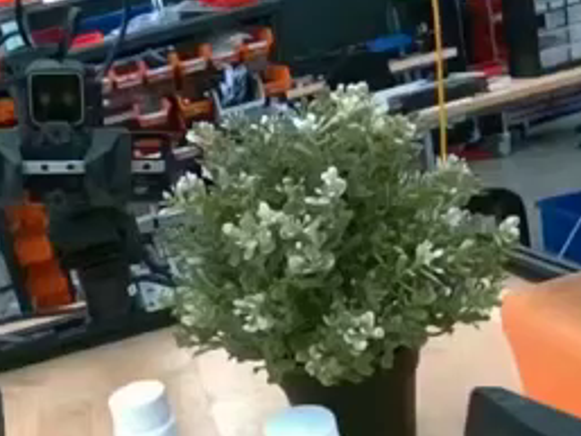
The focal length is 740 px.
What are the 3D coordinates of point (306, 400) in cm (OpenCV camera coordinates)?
(0.8, 10.3, 41.5)

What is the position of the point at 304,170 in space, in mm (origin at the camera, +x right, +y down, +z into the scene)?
(5, -23, 381)

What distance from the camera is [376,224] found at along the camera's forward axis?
14.87 inches

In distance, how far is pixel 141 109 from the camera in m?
2.311

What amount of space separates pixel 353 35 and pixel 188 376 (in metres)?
4.080

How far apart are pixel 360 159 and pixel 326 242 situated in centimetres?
5.4

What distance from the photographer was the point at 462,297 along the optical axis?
0.364 meters

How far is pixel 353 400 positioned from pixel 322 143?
140mm

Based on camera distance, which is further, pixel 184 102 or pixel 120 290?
pixel 184 102

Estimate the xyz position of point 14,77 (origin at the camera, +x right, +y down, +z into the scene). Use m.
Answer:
(-0.225, -0.115, 0.586)

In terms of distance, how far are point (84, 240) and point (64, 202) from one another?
0.345 ft

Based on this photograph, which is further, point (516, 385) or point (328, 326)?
point (516, 385)

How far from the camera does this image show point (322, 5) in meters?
4.473

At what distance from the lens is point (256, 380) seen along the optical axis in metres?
0.590

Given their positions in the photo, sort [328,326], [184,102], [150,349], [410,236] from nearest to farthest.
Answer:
1. [328,326]
2. [410,236]
3. [150,349]
4. [184,102]

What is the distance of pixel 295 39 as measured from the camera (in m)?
4.442

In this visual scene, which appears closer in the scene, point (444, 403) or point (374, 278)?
point (374, 278)

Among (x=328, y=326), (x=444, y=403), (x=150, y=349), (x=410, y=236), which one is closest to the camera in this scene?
(x=328, y=326)

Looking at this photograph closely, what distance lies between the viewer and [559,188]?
3.758 metres

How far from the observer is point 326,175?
0.348m

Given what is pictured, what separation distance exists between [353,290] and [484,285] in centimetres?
6.2

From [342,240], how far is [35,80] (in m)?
0.336

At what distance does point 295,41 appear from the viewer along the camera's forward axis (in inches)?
174.87
